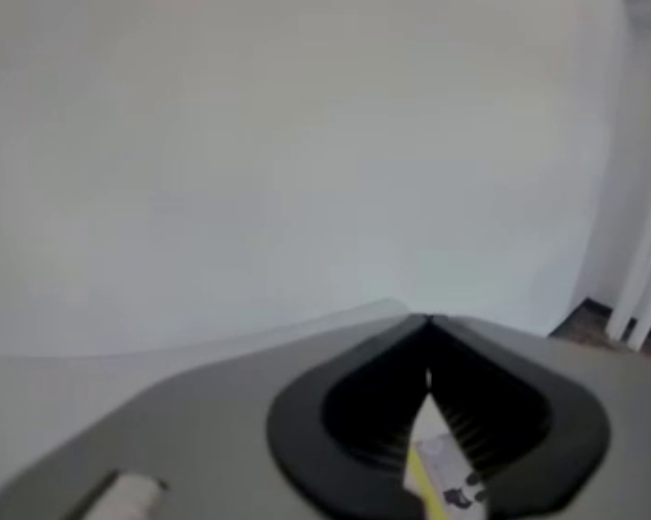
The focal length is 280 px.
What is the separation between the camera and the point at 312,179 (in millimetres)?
422

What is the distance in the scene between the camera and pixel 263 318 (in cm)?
50.6

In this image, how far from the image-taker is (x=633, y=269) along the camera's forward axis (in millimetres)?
922

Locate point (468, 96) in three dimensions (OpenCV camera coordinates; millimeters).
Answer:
(265, -314, 436)

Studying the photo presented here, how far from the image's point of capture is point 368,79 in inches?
14.51

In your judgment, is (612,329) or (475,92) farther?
(612,329)

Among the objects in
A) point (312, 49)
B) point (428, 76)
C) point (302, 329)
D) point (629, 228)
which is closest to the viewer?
point (312, 49)

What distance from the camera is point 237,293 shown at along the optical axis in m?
0.468

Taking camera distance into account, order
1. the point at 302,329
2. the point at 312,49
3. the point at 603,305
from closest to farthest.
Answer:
the point at 312,49 < the point at 302,329 < the point at 603,305

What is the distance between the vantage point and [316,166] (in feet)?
1.357

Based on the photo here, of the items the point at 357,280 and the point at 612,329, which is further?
the point at 612,329

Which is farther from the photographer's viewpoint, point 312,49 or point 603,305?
point 603,305

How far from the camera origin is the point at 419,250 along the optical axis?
1.895 ft

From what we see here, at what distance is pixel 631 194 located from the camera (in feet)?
2.895

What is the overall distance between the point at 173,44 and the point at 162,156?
0.134m

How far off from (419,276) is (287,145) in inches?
15.75

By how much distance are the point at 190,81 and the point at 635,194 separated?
1824 millimetres

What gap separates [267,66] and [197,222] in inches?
8.82

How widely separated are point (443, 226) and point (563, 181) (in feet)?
1.794

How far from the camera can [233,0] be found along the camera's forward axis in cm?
26.3

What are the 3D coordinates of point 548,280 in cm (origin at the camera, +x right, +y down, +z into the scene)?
(84.1, 12.8, 89.1)

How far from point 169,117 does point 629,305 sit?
1.929 m

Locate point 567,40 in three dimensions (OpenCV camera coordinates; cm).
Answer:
(63.6, -58.8, 42.4)
